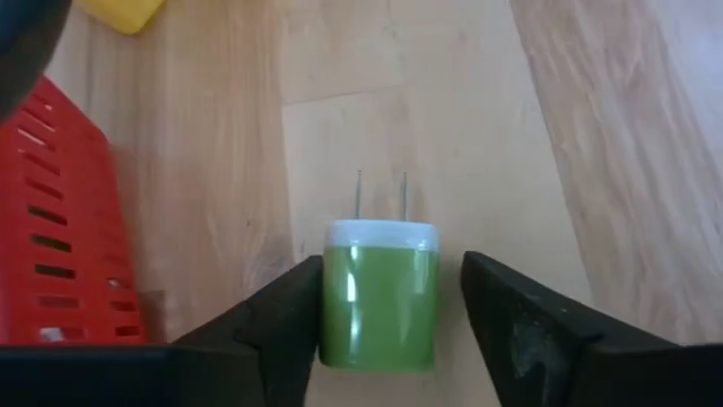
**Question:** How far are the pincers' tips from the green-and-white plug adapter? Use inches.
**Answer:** It's 1.0 inches.

